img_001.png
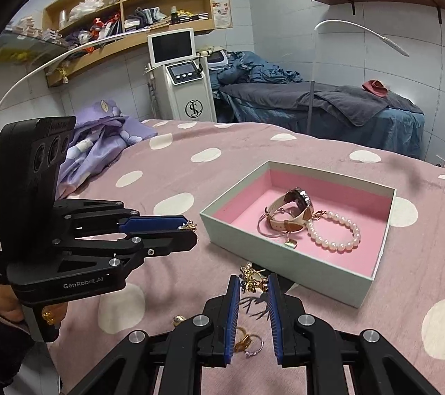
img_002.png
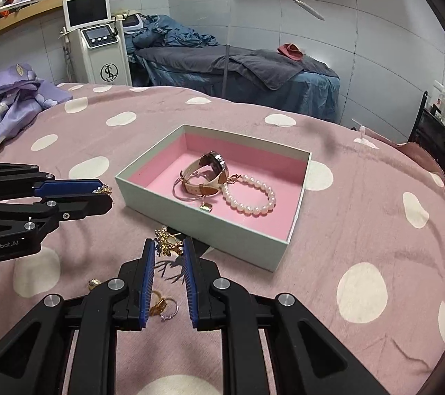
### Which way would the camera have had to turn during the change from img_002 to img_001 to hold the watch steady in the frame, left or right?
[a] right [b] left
[a]

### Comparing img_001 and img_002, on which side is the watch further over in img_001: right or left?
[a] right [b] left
[a]

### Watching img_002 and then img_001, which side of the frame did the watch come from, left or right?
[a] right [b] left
[b]

